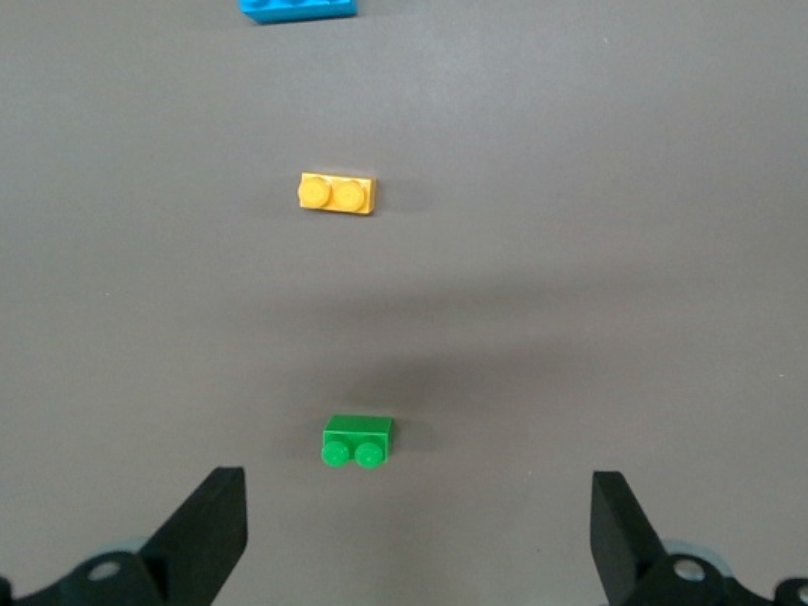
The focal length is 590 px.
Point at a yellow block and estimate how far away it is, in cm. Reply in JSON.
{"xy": [322, 192], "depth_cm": 52.2}
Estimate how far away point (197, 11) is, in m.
0.53
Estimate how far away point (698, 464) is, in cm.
61.5
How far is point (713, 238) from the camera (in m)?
0.57
